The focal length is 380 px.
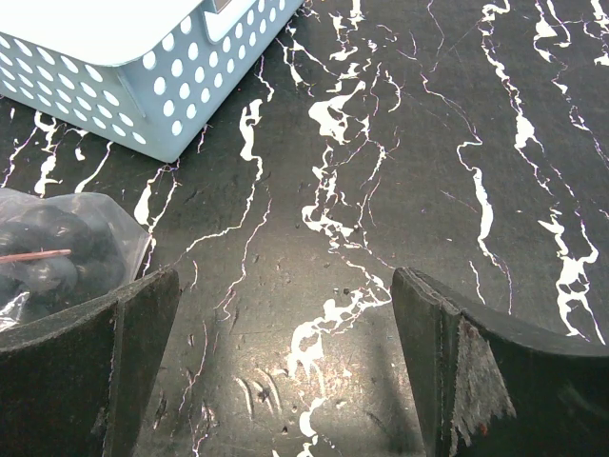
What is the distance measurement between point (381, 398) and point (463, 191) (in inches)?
4.93

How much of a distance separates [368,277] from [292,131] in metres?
0.108

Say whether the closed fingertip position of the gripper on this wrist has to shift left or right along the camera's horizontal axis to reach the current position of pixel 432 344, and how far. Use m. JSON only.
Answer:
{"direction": "right", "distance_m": 0.045}

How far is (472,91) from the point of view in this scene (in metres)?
0.256

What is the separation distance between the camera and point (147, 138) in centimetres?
21.0

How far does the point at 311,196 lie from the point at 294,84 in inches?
3.72

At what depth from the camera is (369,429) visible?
164 mm

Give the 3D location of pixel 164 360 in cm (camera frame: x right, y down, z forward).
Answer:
(-6.8, 6.2, 17.9)

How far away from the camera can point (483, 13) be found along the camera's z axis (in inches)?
11.57

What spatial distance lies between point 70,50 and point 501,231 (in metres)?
0.229

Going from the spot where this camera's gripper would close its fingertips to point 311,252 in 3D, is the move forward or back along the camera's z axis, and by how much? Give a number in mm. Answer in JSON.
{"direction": "forward", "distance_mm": 54}

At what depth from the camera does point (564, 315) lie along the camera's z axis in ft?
0.605

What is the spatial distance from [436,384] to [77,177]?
0.231 metres

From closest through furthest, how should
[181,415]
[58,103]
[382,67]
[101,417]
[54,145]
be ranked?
[101,417] < [181,415] < [58,103] < [54,145] < [382,67]

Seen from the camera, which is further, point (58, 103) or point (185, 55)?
point (58, 103)

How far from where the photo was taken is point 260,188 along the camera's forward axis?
0.223 meters

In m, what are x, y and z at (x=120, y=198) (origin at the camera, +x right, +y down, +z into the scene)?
(-0.111, -0.020, 0.223)

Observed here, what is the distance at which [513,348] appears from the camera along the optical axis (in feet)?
0.226

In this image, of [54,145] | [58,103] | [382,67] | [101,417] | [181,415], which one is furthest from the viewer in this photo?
[382,67]

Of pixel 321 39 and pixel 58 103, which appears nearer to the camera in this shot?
pixel 58 103

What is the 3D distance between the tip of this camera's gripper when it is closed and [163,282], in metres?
0.046

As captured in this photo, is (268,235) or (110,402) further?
(268,235)

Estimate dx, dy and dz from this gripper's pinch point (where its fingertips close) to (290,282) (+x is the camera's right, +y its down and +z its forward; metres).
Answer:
(0.001, 0.009, 0.047)

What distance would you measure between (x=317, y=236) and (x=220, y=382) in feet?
0.291

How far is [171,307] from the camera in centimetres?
14.2

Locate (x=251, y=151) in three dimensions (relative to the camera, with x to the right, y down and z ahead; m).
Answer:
(-0.034, -0.050, 0.236)

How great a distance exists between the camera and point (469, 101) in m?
0.251
